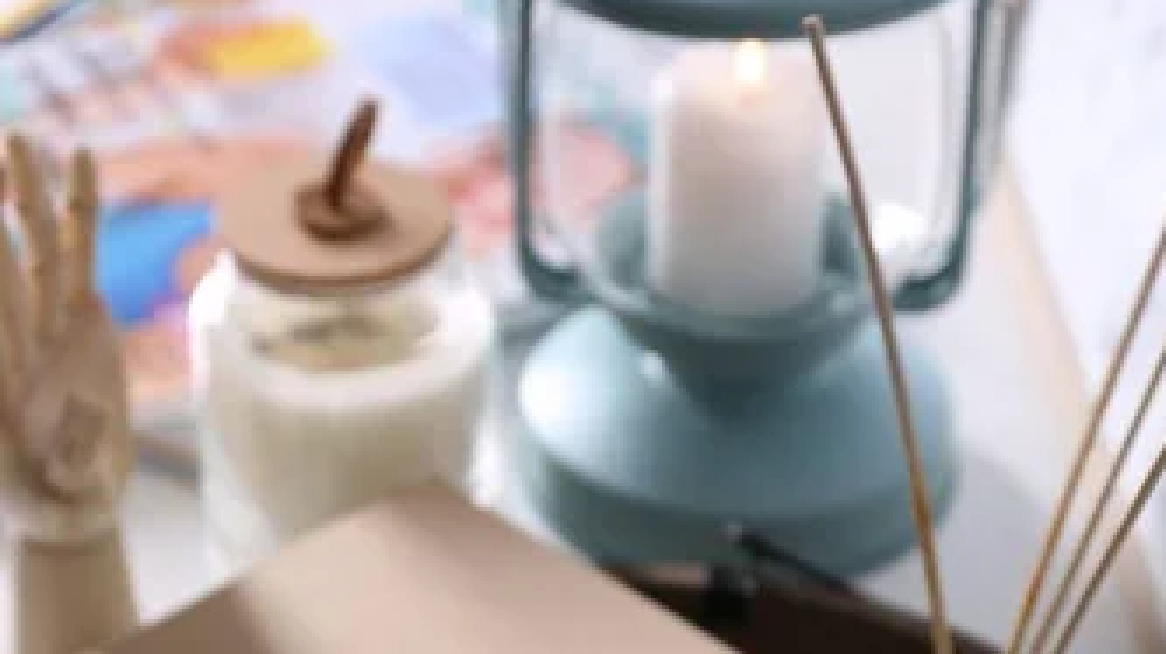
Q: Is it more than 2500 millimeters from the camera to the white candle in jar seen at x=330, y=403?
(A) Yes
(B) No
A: (B) No
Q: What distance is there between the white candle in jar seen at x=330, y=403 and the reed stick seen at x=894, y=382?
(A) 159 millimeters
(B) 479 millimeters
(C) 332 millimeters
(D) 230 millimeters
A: (A) 159 millimeters
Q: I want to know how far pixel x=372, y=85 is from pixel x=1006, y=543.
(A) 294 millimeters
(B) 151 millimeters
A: (A) 294 millimeters
